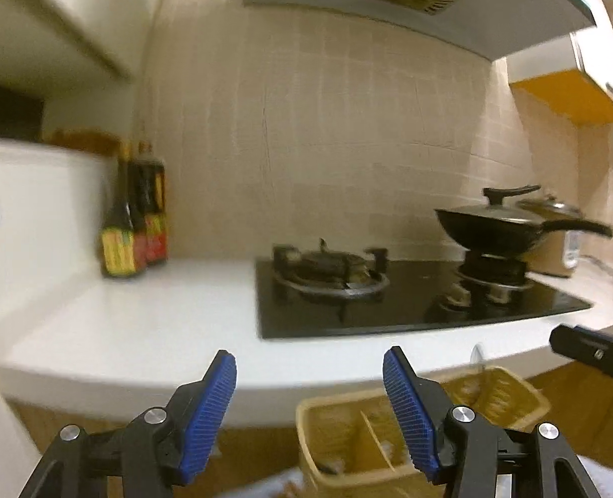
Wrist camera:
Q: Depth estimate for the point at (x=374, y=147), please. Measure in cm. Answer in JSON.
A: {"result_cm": 83.7}
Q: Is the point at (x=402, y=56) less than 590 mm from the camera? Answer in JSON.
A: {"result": false}
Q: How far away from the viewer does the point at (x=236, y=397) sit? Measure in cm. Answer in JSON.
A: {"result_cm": 24.8}
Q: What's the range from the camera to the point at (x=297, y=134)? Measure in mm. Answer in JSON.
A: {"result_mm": 795}
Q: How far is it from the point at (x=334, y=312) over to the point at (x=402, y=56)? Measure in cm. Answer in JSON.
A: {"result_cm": 83.4}
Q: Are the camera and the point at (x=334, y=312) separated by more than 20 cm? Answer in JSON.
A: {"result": true}
